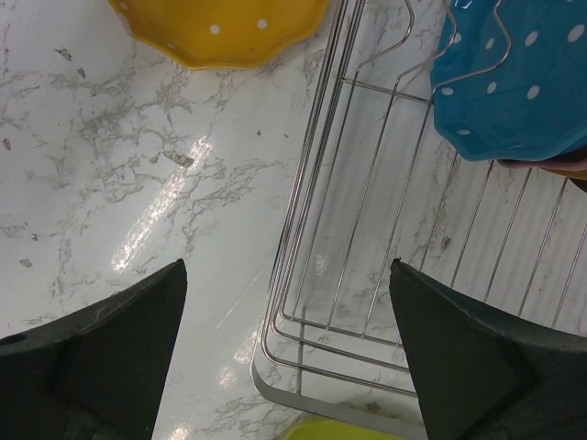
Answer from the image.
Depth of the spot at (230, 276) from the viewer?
About 31.4 centimetres
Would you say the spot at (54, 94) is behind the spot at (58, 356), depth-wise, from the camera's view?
Yes
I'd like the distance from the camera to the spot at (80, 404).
About 7.5 centimetres
